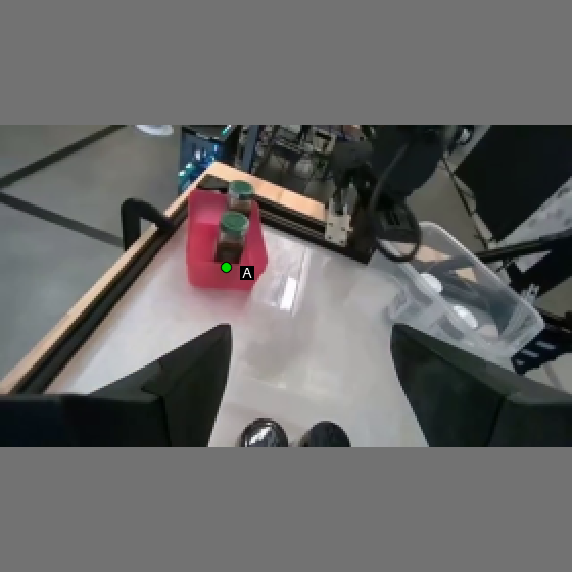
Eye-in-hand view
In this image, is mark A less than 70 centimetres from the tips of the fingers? yep
